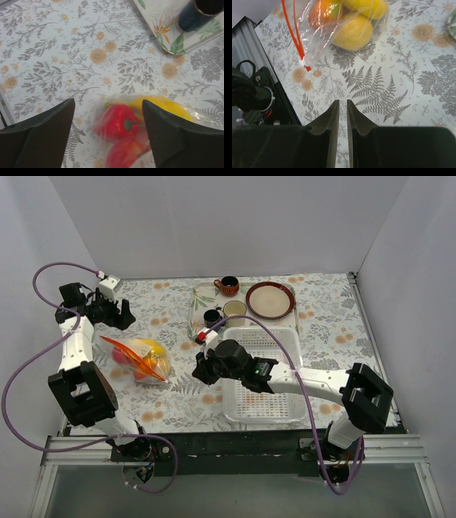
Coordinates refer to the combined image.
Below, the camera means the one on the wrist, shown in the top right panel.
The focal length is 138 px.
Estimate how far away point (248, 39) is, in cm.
46.1
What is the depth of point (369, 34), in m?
0.270
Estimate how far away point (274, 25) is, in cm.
43.1
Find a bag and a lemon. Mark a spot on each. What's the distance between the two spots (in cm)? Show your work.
Bag: pixel (337, 21), depth ≈ 24.6 cm
Lemon: pixel (354, 33), depth ≈ 25.0 cm
Gap in the image plane ≈ 3.8 cm
Depth gap = 25.0 − 24.6 = 0.4 cm
Total distance = √(gap in the image plane² + depth gap²) = √(3.8² + 0.4²) = 3.8 cm
